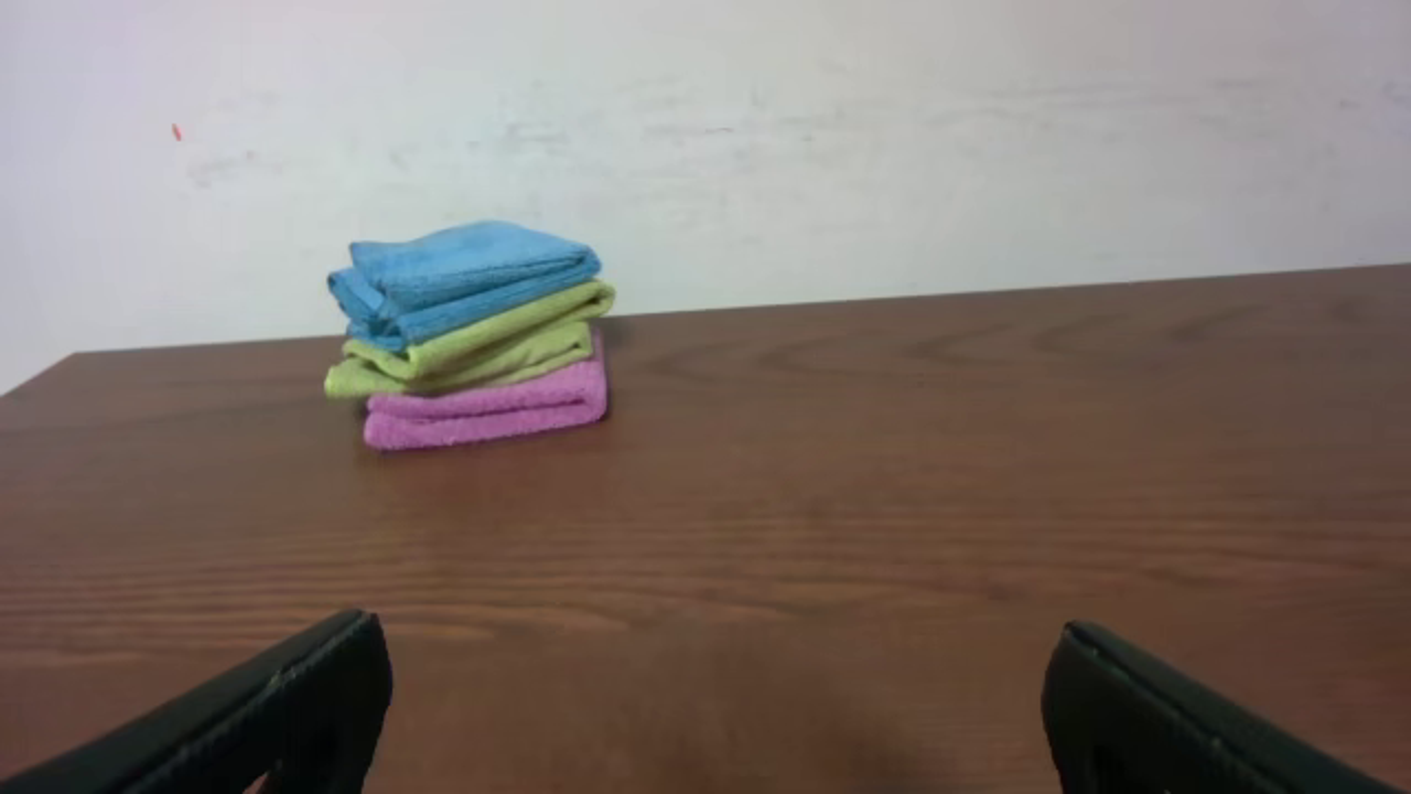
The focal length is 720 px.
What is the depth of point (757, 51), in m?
0.58
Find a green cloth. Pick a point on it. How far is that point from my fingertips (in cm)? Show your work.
Where the fingertips would meet: pixel (704, 652), depth ≈ 9.5 cm
Green cloth: pixel (532, 340), depth ≈ 48.3 cm
Forward = object depth - fingertip depth = 48.3 - 9.5 = 38.8 cm
Right of the fingertips ≈ -12.0 cm
Down from the fingertips ≈ -7.3 cm
Straight-line distance = sqrt(forward^2 + right^2 + down^2) = sqrt(38.8^2 + (-12.0)^2 + (-7.3)^2) = 41.3 cm
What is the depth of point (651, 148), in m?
0.61
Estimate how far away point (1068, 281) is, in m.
0.65
